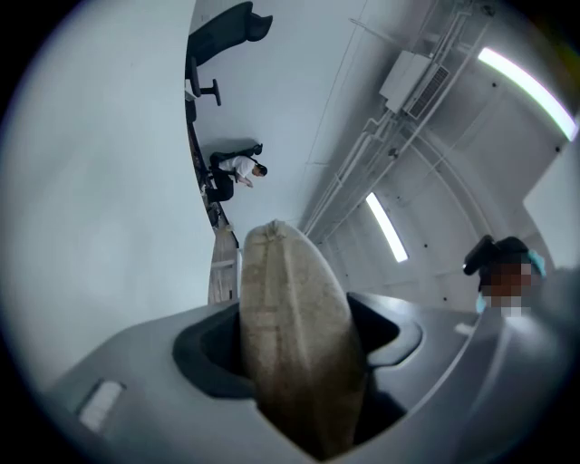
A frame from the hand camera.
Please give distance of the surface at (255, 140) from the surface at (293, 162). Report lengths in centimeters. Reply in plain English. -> From the surface at (255, 140) to the surface at (293, 162) it is 84.3 cm.
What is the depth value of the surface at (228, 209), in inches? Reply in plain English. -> The camera is separated from the surface at (228, 209) by 121.2 in.
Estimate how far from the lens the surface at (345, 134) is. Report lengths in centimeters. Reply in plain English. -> The estimated depth of the surface at (345, 134) from the camera is 211.8 cm.
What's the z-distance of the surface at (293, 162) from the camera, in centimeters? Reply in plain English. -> Looking through the camera, the surface at (293, 162) is about 246.1 cm away.
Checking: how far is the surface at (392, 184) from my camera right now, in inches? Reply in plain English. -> The depth of the surface at (392, 184) is 88.1 in.
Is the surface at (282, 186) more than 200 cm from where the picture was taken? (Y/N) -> Y
